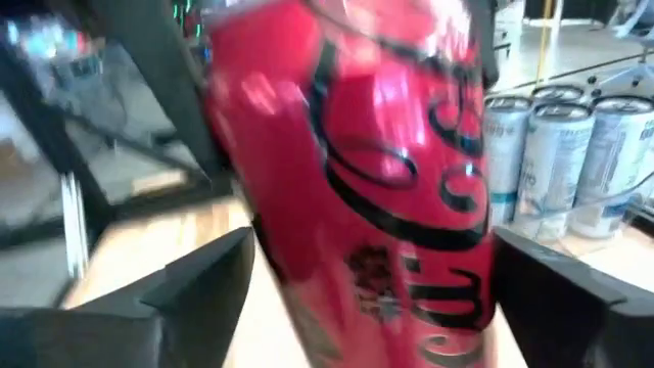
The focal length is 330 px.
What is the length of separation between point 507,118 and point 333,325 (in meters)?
0.38

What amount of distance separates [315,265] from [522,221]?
0.43 meters

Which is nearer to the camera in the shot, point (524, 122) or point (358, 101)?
point (358, 101)

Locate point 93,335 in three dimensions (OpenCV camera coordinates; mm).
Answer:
(-32, 20, 44)

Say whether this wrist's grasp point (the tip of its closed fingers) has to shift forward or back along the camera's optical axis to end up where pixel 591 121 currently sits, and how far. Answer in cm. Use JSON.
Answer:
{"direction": "forward", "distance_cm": 22.1}

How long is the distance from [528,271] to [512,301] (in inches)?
0.42

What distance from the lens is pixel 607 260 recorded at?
0.37 m

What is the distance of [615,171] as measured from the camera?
0.35m

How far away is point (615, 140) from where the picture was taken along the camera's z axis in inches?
13.33

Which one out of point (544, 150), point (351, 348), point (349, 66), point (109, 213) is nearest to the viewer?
point (349, 66)

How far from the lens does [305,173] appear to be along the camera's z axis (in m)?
0.07

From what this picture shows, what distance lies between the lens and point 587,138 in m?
0.33

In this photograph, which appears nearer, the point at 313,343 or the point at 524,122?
the point at 313,343

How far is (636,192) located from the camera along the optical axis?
1.157 ft

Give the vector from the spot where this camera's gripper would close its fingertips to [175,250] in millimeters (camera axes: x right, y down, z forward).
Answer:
(-253, 83, 401)

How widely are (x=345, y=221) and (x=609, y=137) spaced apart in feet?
1.30

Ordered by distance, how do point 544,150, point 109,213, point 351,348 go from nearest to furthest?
point 351,348, point 544,150, point 109,213

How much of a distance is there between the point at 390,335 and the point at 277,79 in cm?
6.7

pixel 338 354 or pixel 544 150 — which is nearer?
pixel 338 354

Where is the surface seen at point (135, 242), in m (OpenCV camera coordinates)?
(-0.327, 0.095, 0.546)

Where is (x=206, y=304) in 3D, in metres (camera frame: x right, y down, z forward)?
(-0.028, 0.027, 0.075)

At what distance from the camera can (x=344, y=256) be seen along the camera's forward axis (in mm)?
78

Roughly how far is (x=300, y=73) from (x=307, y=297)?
0.06 meters

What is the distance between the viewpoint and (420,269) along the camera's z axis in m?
0.08

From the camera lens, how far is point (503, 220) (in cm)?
44.6

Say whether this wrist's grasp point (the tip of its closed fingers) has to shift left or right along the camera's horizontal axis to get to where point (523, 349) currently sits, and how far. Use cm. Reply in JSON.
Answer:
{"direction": "right", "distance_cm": 3.7}

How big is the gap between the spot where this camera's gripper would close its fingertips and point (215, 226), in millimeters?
493
